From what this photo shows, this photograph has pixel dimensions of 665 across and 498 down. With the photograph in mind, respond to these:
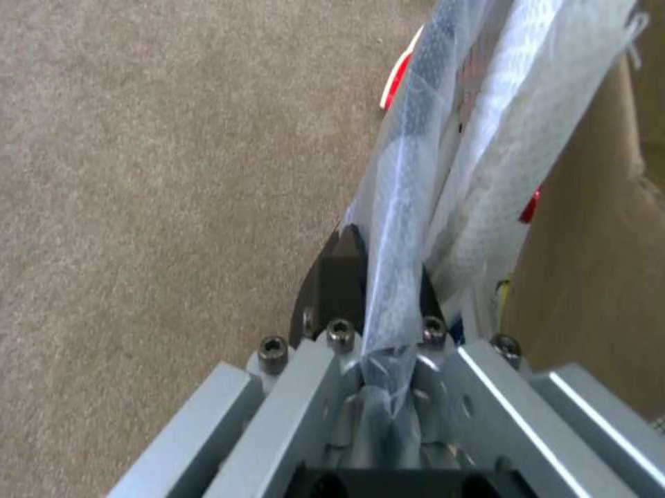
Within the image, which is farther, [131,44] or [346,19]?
[346,19]

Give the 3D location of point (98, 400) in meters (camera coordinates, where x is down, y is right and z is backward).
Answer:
(0.098, -0.203, -0.293)

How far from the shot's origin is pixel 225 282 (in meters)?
0.351

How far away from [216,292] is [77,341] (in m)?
0.123

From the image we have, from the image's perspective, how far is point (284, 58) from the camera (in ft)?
1.540

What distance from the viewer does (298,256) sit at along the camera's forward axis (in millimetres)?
380

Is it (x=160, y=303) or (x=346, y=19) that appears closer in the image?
(x=160, y=303)

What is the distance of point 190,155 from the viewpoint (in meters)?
0.389

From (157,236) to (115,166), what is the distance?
0.081 m

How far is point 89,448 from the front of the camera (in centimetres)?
28.0

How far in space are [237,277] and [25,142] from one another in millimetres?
247

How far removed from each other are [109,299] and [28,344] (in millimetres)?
66

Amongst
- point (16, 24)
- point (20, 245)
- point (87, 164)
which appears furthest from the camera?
point (16, 24)

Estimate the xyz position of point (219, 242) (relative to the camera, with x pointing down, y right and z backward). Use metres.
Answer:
(-0.007, -0.120, -0.363)

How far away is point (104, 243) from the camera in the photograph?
33.6 cm

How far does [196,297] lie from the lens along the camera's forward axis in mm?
339

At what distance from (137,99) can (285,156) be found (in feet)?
0.593

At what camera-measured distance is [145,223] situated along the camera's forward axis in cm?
35.1

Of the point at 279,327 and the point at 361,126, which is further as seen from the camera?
the point at 361,126

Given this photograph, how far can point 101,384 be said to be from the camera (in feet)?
0.973

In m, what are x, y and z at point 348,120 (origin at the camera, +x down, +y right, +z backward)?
(-0.133, 0.022, -0.459)

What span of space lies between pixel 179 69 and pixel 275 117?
0.129 m

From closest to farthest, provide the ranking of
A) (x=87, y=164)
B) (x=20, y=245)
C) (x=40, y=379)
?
(x=40, y=379)
(x=20, y=245)
(x=87, y=164)
